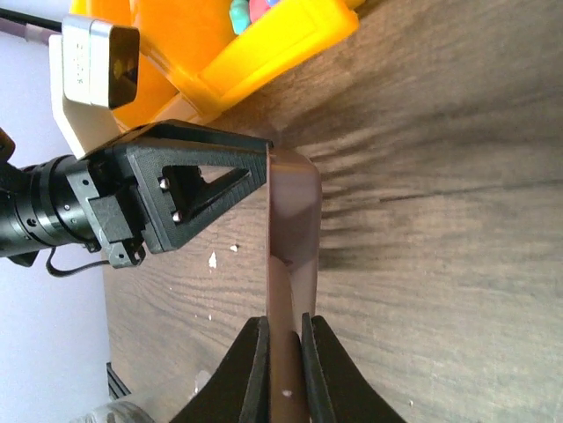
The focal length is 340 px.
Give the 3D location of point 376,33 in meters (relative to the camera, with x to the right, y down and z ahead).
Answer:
(0.048, -0.088, 0.170)

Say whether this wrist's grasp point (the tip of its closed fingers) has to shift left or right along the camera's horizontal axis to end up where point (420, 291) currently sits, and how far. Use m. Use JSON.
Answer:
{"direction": "right", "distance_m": 0.065}

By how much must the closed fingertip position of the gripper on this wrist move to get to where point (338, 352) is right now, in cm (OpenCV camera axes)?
(1.0, -0.6, -2.5)

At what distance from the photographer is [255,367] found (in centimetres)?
6.5

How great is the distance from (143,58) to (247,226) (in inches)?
7.21

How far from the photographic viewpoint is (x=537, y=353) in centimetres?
12.6

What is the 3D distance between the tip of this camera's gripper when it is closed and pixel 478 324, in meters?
0.095

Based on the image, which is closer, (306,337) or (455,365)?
(306,337)

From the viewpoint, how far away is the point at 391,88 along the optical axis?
0.543 feet

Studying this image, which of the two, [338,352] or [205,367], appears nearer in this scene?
[338,352]

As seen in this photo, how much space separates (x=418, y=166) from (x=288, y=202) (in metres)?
0.067

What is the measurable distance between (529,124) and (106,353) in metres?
0.871

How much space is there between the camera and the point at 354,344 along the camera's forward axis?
7.69 inches

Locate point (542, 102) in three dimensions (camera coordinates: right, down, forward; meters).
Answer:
(0.093, -0.038, 0.120)

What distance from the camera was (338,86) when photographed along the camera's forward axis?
19.1 cm

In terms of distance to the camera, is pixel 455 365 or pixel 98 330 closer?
pixel 455 365

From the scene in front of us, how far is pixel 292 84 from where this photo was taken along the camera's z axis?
220 mm

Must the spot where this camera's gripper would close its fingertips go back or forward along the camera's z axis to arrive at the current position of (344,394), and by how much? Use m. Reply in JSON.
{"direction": "back", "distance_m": 0.039}

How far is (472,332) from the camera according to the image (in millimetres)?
144

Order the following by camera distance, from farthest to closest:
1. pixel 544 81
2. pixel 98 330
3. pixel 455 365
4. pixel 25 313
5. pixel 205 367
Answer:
pixel 98 330, pixel 25 313, pixel 205 367, pixel 455 365, pixel 544 81

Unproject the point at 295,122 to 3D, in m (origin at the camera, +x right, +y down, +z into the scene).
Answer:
(0.010, -0.057, 0.221)

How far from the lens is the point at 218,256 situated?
31.3 centimetres

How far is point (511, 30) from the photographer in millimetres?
125

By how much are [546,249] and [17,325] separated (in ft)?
2.762

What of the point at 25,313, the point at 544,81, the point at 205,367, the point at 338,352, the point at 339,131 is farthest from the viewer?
the point at 25,313

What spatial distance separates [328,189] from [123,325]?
56.3 cm

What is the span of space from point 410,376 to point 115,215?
0.569 feet
